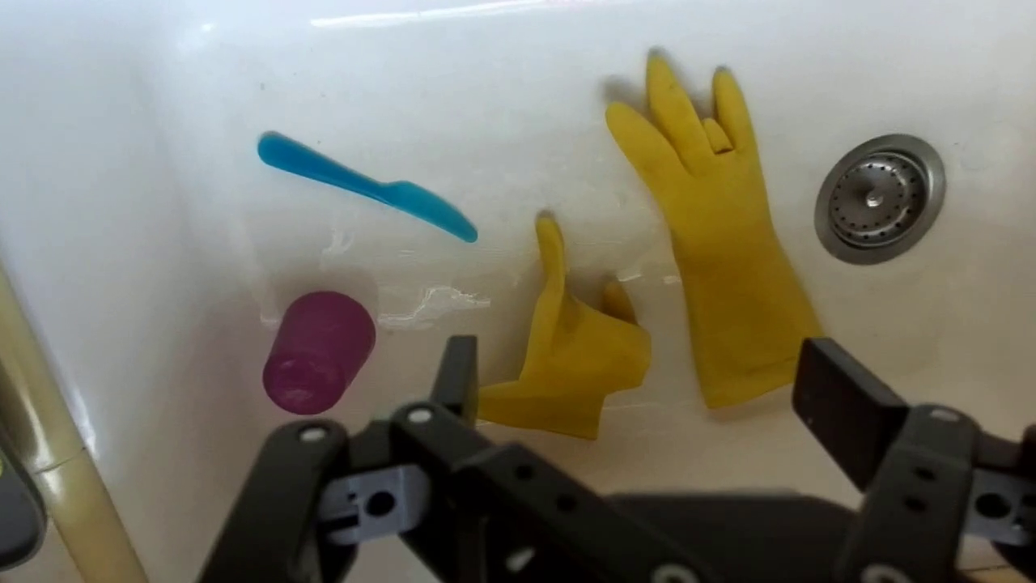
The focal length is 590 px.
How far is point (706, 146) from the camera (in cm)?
43.3
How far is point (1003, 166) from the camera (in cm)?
48.8
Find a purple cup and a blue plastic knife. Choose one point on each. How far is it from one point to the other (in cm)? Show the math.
Purple cup: at (320, 352), depth ≈ 42.2 cm
Blue plastic knife: at (367, 186), depth ≈ 45.0 cm
Offset in the image plane ≈ 12.6 cm
Depth offset = 45.0 - 42.2 = 2.8 cm
Straight-line distance = sqrt(offset in the image plane^2 + depth offset^2) = sqrt(12.6^2 + 2.8^2) = 12.9 cm
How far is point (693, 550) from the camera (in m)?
0.083
